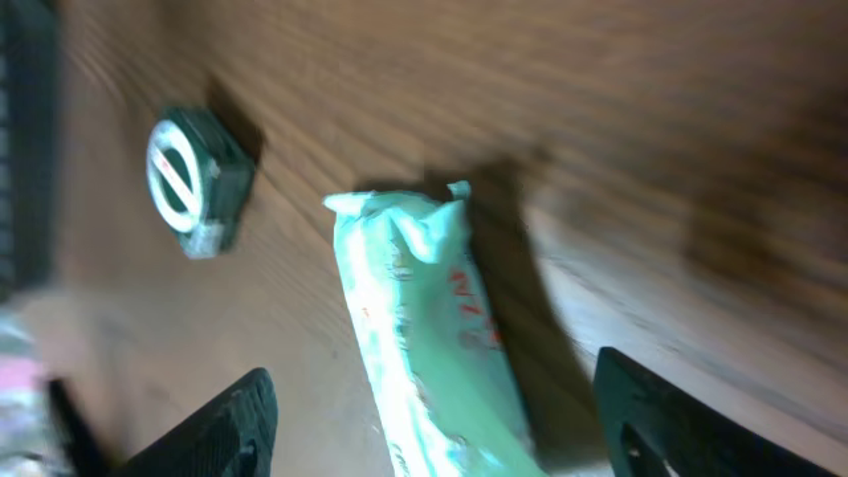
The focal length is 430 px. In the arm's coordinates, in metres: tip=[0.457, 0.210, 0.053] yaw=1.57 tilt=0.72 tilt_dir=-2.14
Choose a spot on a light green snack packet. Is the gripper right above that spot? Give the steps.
Light green snack packet: at (437, 366)
Spot straight below the gripper: (528, 332)
Error right in the image: about -0.017 m
Error up in the image: about -0.007 m
Image right, in the arm's axes = (cos(yaw), sin(yaw)) = (cos(1.57), sin(1.57)) = (0.001, 1.000)
Image up, in the arm's axes = (-sin(yaw), cos(yaw)) = (-1.000, 0.001)
Move = error right * image right + error up * image up = -0.017 * (0.001, 1.000) + (-0.007) * (-1.000, 0.001) = (0.007, -0.017) m
Goal = tip + move = (0.457, 0.210) + (0.007, -0.017) = (0.464, 0.193) m
Distance to move = sqrt(0.007^2 + (-0.017)^2) = 0.018 m
Lined up (within 0.02 m)? 0.018 < 0.02, so yes
